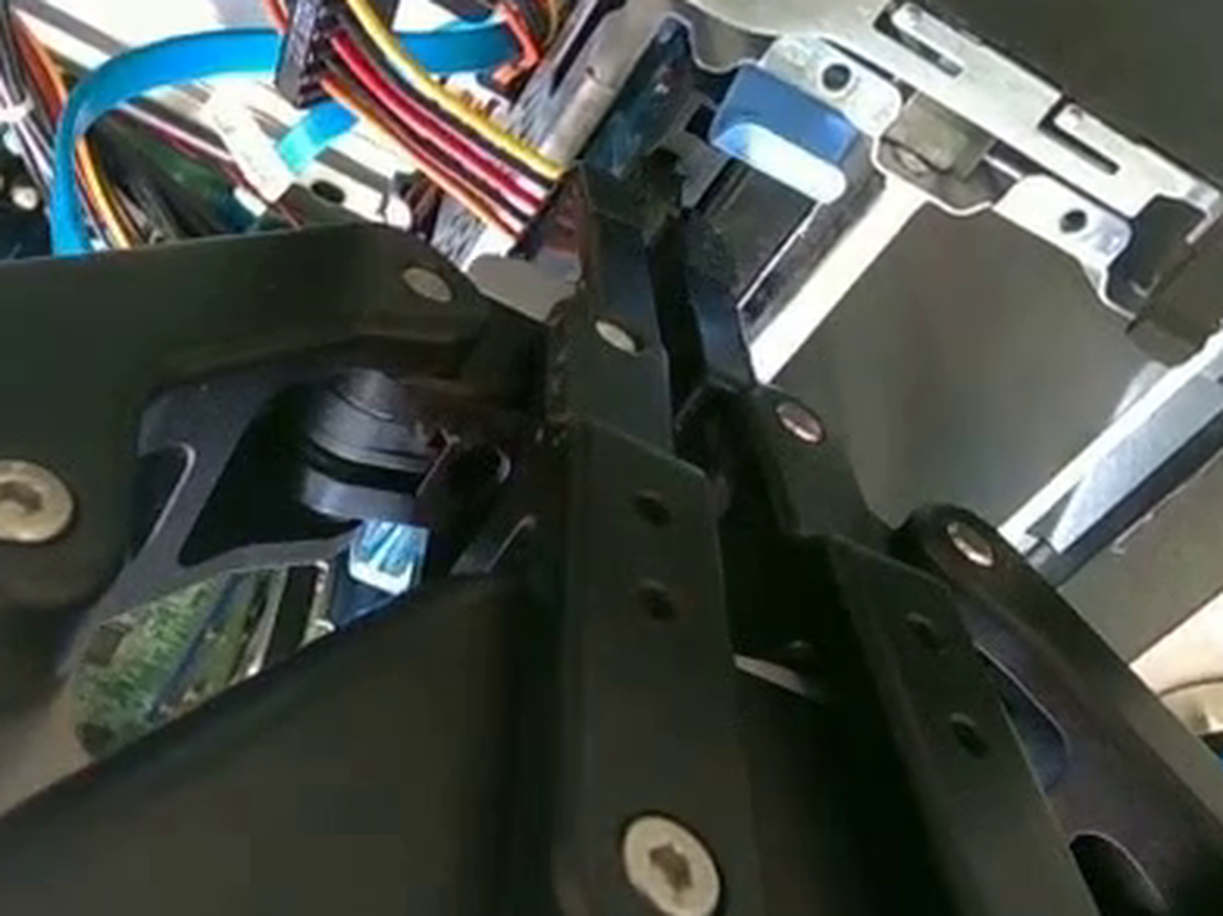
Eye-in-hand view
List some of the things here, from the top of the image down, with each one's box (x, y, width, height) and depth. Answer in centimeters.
1. blue flat cable: [50, 22, 466, 234], 17.1 cm
2. blue plastic latch: [710, 66, 147, 137], 14.4 cm
3. blue flat cable: [275, 100, 82, 75], 24.9 cm
4. green circuit board: [75, 578, 178, 172], 42.2 cm

